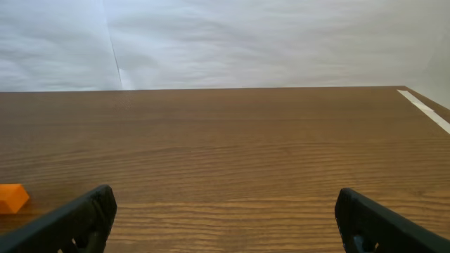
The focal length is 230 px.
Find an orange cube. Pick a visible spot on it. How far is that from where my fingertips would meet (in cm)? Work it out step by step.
Where the fingertips would meet: at (224, 199), depth ≈ 9.9 cm
Orange cube: at (15, 197), depth ≈ 29.4 cm
Forward = object depth − fingertip depth = 29.4 − 9.9 = 19.5 cm
Right of the fingertips ≈ -26.8 cm
Down from the fingertips ≈ 5.7 cm
Straight-line distance = √(forward² + right² + down²) = √(19.5² + (-26.8)² + 5.7²) = 33.6 cm
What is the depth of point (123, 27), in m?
0.54
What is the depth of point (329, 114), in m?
0.51
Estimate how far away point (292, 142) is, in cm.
42.6
